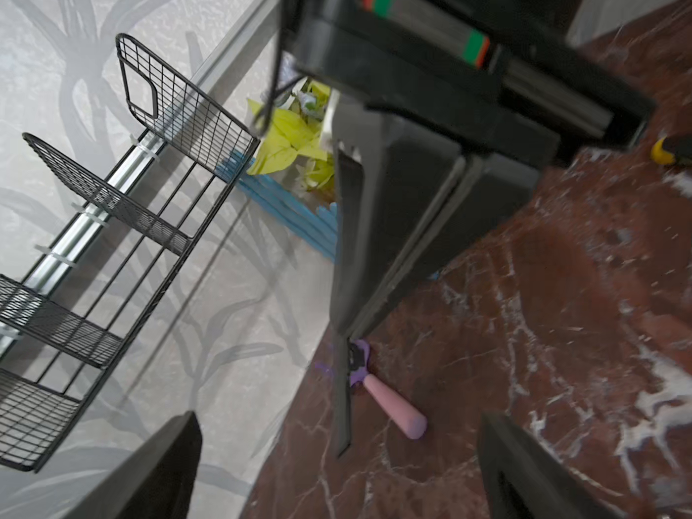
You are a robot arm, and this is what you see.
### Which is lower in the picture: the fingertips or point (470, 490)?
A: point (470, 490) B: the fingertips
A: point (470, 490)

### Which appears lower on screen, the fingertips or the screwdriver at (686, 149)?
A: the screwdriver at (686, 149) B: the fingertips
B: the fingertips

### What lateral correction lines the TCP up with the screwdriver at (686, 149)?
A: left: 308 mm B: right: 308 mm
B: right: 308 mm

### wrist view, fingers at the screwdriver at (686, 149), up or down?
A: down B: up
B: up

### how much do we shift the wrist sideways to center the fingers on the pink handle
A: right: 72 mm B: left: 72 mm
A: right: 72 mm

